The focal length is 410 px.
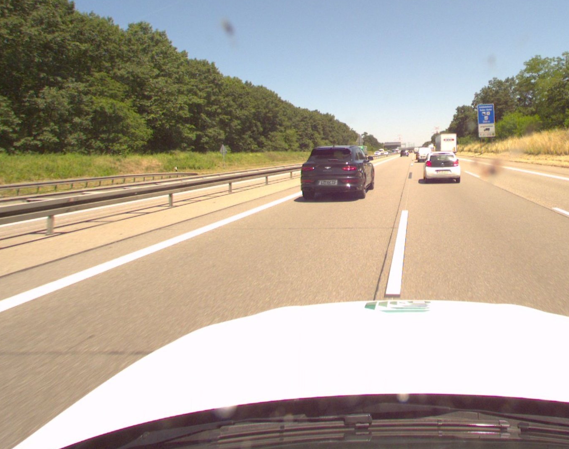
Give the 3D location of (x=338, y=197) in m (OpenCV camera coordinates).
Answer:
(1.50, -0.70, 11.22)

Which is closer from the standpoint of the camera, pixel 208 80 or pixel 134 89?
pixel 134 89

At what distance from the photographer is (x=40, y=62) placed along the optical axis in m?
46.8

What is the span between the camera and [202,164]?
57.3 metres

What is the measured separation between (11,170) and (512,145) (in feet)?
169

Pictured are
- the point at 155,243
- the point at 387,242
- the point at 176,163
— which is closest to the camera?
the point at 387,242

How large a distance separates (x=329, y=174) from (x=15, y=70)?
1768 inches

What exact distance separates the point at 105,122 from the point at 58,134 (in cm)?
591

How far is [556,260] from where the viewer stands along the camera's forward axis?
478 cm

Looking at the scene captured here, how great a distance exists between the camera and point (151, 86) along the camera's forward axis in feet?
205

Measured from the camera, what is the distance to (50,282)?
19.7 ft

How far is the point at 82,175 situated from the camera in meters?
39.8

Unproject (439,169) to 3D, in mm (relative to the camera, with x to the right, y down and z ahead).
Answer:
(6354, -2121, 15746)

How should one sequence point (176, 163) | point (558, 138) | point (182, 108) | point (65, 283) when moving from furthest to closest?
point (182, 108), point (176, 163), point (558, 138), point (65, 283)

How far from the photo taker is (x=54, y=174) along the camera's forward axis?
37.4 meters

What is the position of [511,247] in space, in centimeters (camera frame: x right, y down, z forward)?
(329, 40, 549)

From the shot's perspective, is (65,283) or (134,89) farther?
(134,89)

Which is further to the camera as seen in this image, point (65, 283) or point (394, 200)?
point (394, 200)

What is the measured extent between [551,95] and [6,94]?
6537 cm

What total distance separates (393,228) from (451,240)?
1479 mm

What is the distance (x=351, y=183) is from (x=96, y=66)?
63712 millimetres

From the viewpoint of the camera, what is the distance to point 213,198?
49.5 ft

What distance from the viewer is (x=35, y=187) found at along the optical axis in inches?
1259
